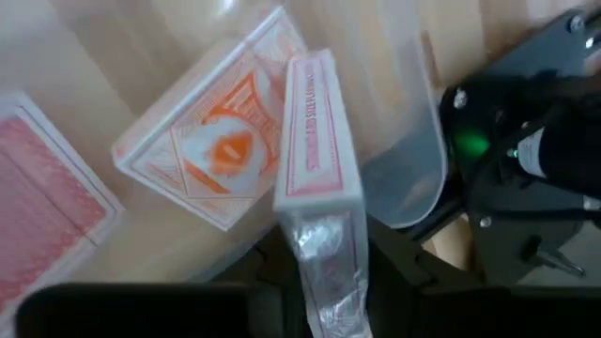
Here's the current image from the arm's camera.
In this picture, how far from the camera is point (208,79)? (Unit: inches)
Somewhere near 4.9 in.
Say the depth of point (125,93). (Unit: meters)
0.144 m, roughly.
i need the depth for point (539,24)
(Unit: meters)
Maybe 0.226 m.
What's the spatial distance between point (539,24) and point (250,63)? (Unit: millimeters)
231 mm
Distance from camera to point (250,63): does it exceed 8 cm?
Yes
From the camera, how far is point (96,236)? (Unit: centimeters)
It's about 15.8 cm away.
